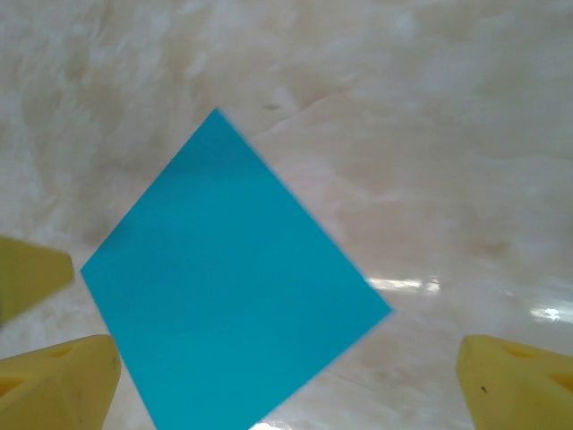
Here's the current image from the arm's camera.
(1) lateral delta fingertips to the whole sheet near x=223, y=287
(in centimetres)
Solution: left by 4.3
(2) How far does the hand need to go straight ahead to be even with the whole sheet? (in centimetres)
Solution: 12.5
